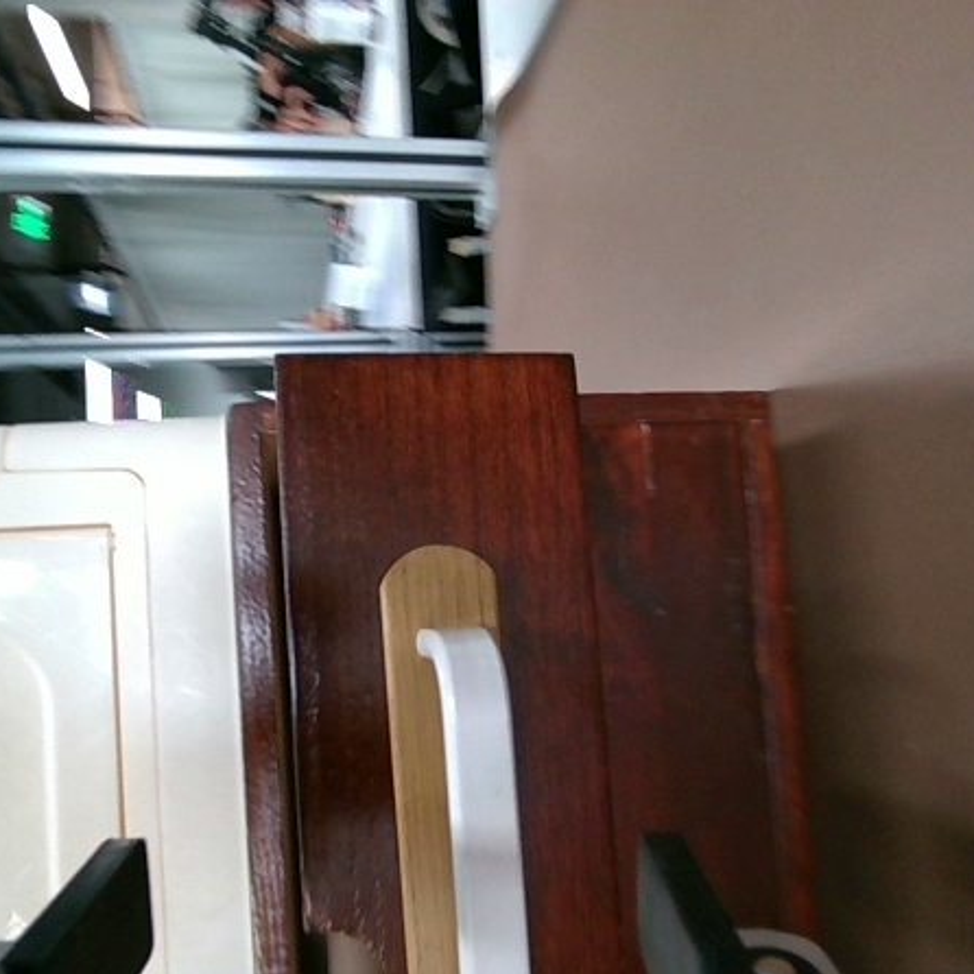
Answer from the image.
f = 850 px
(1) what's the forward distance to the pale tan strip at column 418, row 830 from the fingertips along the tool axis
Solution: 3.6 centimeters
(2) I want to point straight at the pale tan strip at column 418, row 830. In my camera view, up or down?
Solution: Down
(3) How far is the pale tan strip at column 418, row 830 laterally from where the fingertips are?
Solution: Right: 0.5 centimeters
